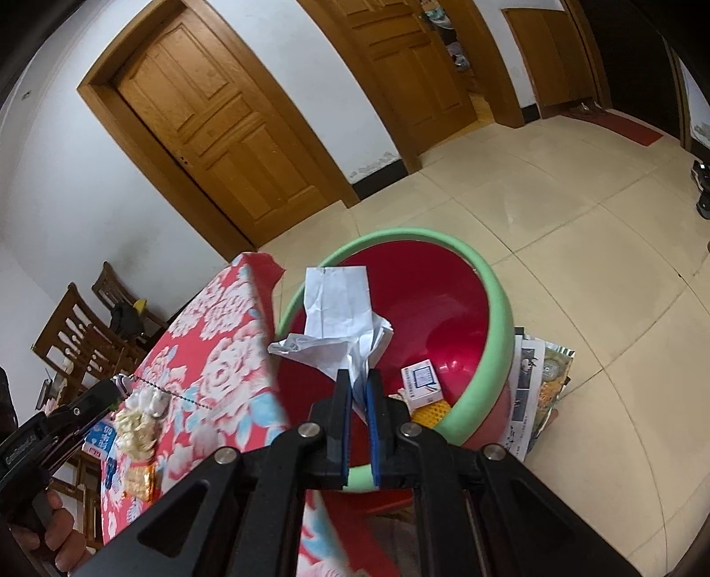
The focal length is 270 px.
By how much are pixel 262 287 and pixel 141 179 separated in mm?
1658

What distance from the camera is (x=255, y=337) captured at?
255mm

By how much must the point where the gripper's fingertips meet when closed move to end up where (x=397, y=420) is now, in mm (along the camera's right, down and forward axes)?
(13, 1, -43)

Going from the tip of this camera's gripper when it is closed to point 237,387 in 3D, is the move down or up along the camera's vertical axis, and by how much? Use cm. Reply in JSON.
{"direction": "down", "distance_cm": 3.5}

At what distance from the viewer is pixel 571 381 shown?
49.1 cm

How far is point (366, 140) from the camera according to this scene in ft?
4.447

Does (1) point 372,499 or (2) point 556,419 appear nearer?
(1) point 372,499

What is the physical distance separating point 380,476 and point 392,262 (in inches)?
10.01

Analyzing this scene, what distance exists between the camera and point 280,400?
0.645ft

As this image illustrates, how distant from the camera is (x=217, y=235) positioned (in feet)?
5.416

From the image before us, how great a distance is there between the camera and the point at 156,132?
3.944ft

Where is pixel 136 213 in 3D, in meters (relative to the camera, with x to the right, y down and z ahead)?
(-1.491, -0.649, 1.321)

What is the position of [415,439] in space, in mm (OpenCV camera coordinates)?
(17, 38, 72)

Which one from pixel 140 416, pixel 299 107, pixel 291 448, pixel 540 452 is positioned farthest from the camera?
pixel 299 107

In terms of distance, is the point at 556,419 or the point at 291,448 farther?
the point at 556,419

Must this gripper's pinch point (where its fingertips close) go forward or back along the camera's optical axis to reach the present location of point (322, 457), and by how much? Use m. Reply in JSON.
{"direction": "back", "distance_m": 0.058}

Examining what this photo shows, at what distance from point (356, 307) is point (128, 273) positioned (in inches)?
91.93

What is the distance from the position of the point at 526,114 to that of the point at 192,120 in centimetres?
227.4

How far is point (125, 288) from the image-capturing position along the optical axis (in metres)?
1.663

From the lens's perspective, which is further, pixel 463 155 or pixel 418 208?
pixel 463 155

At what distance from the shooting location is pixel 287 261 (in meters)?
1.620

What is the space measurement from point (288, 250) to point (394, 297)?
58.97 inches

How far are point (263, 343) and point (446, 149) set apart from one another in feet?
5.966

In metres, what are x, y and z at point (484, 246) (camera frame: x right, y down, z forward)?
(0.472, -0.227, 0.902)

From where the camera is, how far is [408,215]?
126.4 centimetres

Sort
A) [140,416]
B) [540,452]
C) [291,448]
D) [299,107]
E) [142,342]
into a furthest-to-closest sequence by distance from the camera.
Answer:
1. [142,342]
2. [299,107]
3. [540,452]
4. [140,416]
5. [291,448]

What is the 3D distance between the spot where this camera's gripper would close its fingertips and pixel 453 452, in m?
0.066
